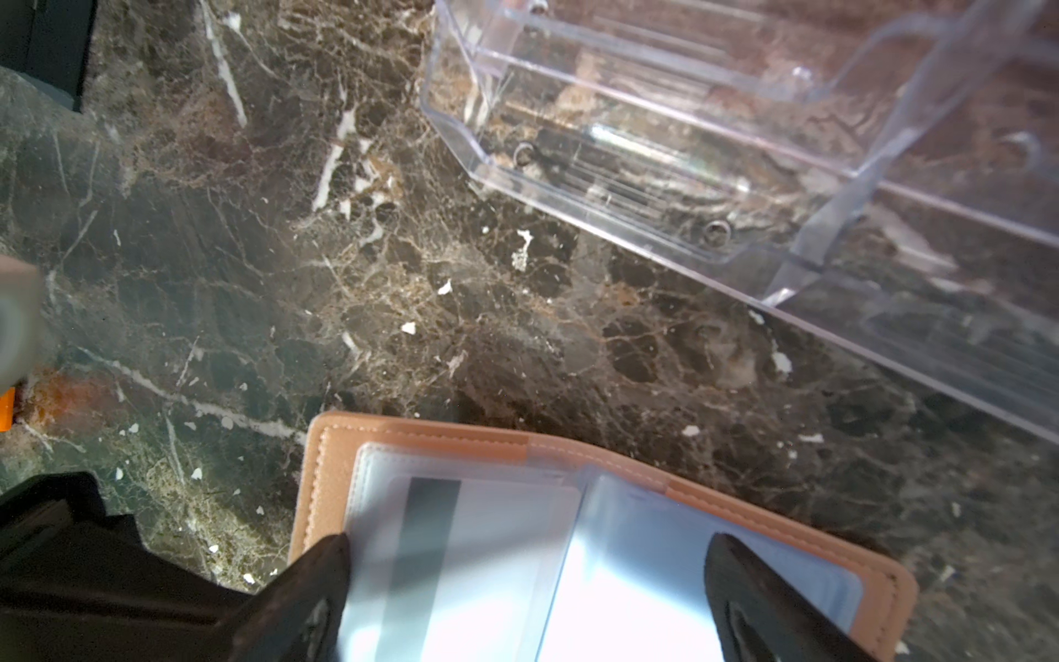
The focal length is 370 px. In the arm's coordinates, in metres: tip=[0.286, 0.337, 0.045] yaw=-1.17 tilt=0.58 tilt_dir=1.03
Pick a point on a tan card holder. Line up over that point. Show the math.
Tan card holder: at (325, 463)
Where the gripper would land: (533, 537)
Offset right in the picture: about -0.059 m
Offset up in the picture: about 0.018 m
Picture right, in the arm's axes = (cos(yaw), sin(yaw)) = (cos(-1.17), sin(-1.17)) = (0.390, -0.921)
Picture up, in the arm's axes = (-sin(yaw), cos(yaw)) = (0.921, 0.390)
Move = offset right * picture right + offset up * picture up = -0.059 * (0.390, -0.921) + 0.018 * (0.921, 0.390) = (-0.006, 0.061) m
Target = tip + move = (0.286, 0.337) + (-0.006, 0.061) = (0.280, 0.398) m
Distance to move = sqrt((-0.006)^2 + 0.061^2) = 0.061 m
Lined up before the move (within 0.02 m)? 0.061 >= 0.02, so no
